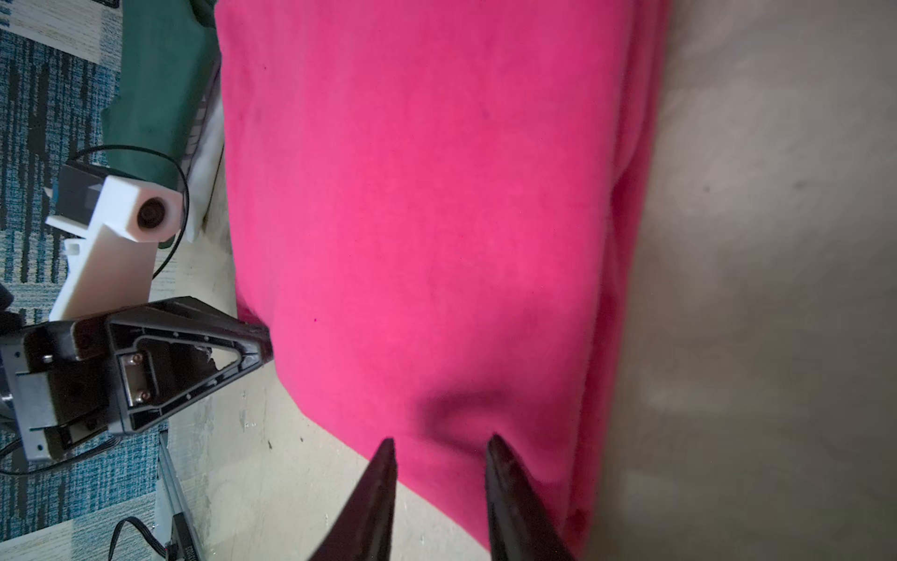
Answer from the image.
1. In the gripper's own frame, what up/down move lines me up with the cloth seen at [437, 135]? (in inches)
Move 3.2in up.
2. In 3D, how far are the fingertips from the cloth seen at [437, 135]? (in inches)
Estimated at 3.4in.
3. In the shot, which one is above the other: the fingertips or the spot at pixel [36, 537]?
In the shot, the fingertips are above the spot at pixel [36, 537].
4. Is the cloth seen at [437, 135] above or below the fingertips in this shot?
In the shot, the cloth seen at [437, 135] is above the fingertips.
